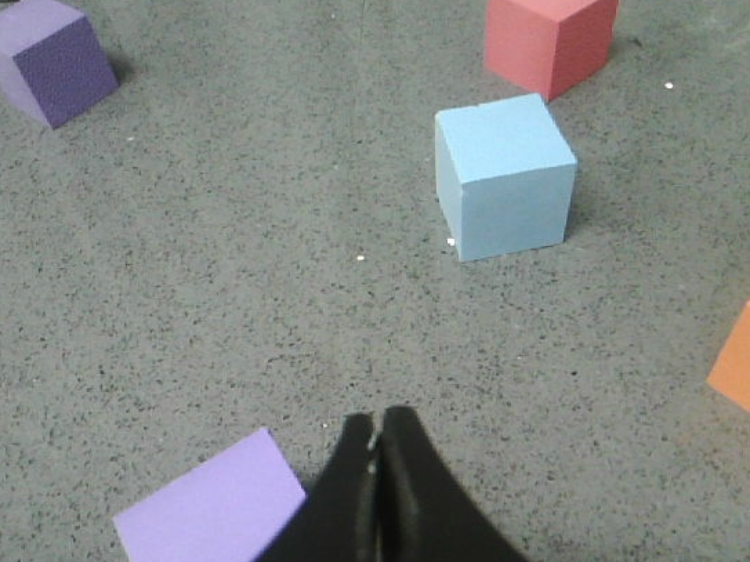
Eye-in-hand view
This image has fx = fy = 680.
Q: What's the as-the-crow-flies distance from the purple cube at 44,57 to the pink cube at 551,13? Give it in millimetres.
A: 333 millimeters
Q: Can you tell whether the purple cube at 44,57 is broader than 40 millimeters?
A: yes
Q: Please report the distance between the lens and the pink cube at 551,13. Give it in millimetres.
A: 427 millimeters
